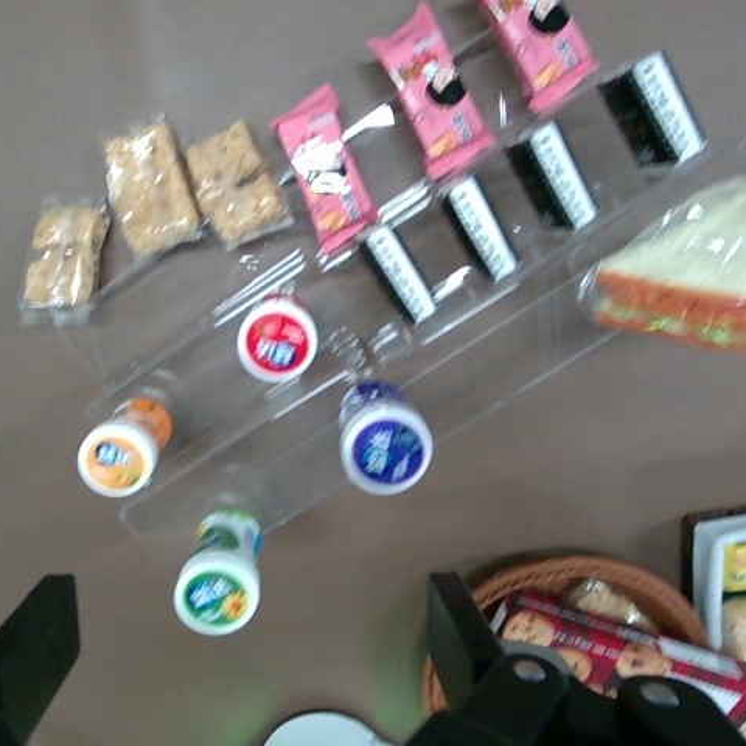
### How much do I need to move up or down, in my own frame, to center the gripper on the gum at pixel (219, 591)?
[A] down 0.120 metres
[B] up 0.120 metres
[A]

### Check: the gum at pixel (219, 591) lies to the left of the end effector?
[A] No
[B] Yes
[B]

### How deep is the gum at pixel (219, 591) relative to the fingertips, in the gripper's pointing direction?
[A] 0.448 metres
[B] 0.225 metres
[B]

